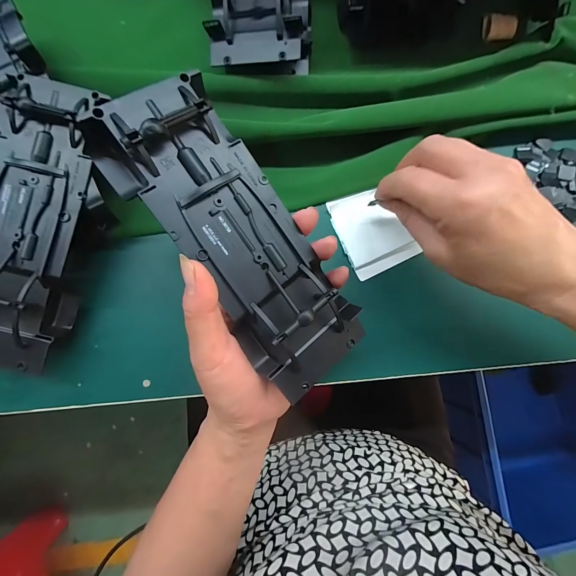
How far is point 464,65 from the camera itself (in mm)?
263

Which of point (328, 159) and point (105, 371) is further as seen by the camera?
point (328, 159)

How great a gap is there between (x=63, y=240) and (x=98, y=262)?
0.03m

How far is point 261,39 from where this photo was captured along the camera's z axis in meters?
0.24

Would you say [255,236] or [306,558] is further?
[306,558]

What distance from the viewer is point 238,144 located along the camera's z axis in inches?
7.07

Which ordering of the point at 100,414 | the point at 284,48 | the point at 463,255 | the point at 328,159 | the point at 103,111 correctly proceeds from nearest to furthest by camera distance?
the point at 103,111 < the point at 463,255 < the point at 284,48 < the point at 328,159 < the point at 100,414

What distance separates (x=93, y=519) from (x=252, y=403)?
113.2cm

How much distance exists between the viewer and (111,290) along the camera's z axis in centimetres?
23.3

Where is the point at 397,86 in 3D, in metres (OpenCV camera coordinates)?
(0.096, -0.176, 0.263)

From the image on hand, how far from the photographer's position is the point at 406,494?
0.28m

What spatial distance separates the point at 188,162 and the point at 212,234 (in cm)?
4.1

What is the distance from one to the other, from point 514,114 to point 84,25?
0.38 m

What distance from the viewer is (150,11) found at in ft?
0.85

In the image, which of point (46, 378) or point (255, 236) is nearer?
point (255, 236)

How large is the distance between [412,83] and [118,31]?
0.851ft

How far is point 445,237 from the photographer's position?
18.3cm

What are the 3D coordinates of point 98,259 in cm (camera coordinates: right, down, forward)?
(-13.9, -2.1, 22.1)

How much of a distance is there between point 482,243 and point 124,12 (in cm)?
34.5

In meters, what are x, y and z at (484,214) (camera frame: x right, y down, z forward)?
(0.105, -0.039, 0.161)

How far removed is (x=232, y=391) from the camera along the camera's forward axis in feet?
0.58

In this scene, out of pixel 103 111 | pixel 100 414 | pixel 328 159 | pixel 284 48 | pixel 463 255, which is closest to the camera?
pixel 103 111

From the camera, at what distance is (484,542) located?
0.21m
